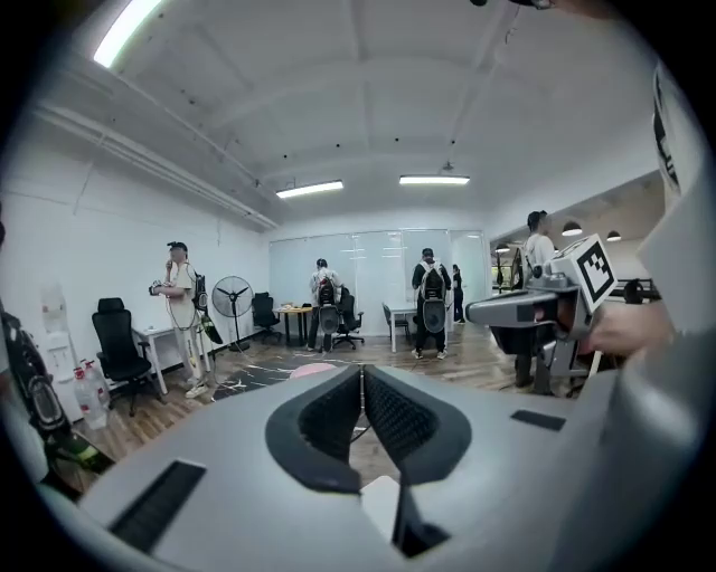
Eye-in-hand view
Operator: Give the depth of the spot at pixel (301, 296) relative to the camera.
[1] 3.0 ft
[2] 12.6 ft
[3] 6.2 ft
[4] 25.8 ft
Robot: [2]
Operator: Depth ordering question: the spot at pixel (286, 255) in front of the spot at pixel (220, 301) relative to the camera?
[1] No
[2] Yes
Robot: [1]
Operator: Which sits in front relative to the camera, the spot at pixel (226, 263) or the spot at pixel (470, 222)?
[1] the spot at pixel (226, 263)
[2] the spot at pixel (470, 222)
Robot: [1]
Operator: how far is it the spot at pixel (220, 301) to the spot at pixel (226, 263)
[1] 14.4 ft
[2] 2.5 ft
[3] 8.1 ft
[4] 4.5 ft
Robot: [2]
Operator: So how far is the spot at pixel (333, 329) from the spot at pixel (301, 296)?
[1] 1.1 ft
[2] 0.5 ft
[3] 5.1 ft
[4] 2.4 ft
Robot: [3]
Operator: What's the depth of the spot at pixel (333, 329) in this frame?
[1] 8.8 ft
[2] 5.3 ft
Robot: [1]
